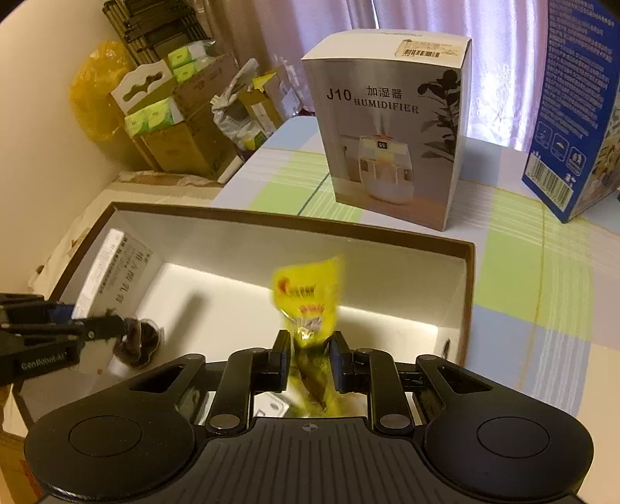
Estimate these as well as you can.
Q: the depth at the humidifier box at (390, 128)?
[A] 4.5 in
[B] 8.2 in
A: B
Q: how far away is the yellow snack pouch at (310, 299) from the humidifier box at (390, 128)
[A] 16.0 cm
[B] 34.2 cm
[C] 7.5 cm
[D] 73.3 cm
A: A
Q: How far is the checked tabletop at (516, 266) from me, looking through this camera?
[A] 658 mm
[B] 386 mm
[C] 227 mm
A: C
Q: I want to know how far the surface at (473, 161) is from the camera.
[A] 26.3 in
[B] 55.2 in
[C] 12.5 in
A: C
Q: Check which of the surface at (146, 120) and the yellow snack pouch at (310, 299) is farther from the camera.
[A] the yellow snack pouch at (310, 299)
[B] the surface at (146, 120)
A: B
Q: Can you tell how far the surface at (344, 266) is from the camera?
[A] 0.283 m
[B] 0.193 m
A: B
